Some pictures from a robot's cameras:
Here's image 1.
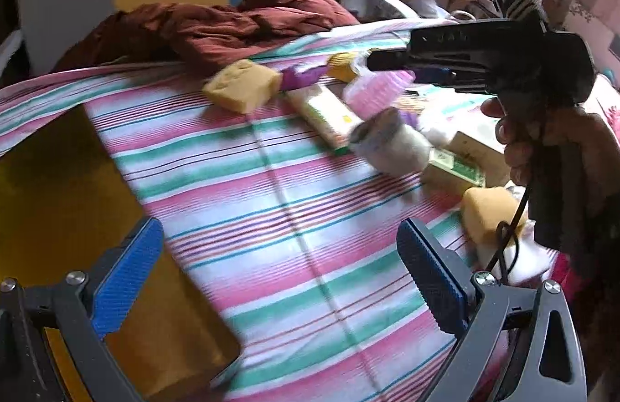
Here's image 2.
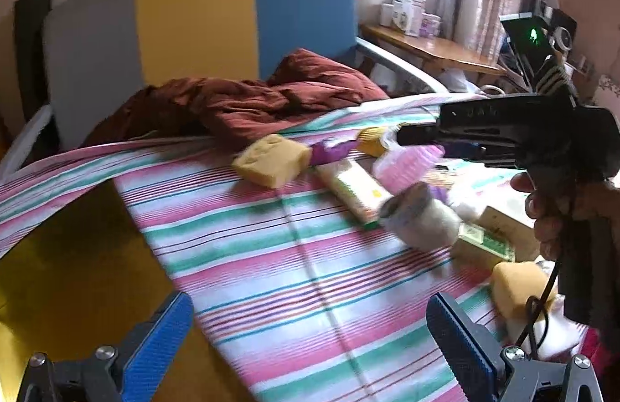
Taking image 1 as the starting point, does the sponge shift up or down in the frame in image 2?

down

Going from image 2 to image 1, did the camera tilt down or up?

down

